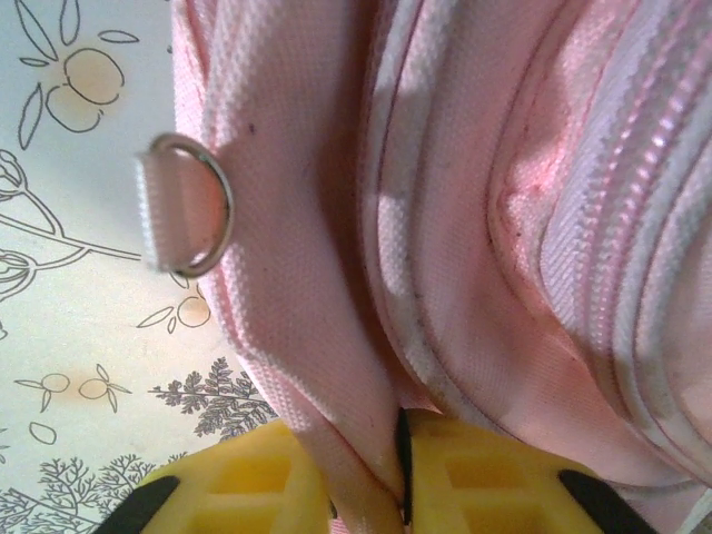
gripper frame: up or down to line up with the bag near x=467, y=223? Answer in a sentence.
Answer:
The gripper should go up.
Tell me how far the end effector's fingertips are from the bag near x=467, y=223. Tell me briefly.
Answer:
approx 48 mm
